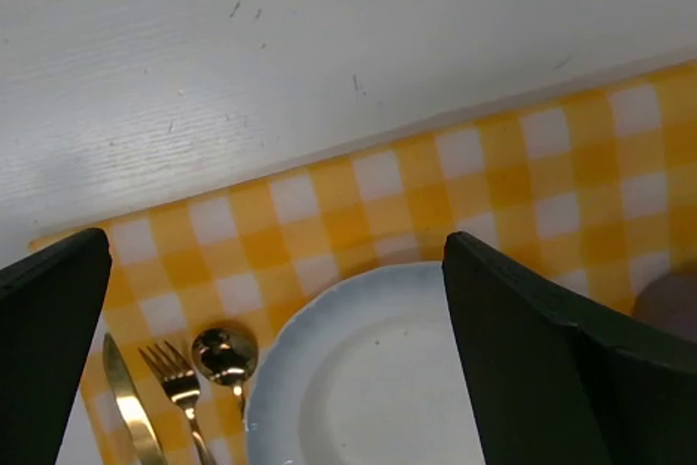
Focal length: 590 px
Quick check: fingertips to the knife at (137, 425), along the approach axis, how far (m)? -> 0.03
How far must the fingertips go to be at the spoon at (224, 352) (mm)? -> 232
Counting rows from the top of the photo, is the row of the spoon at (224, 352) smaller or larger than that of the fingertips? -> larger
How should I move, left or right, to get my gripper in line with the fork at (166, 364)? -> left
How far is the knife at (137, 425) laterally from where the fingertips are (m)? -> left by 0.10
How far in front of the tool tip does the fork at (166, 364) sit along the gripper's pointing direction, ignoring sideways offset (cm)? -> 6
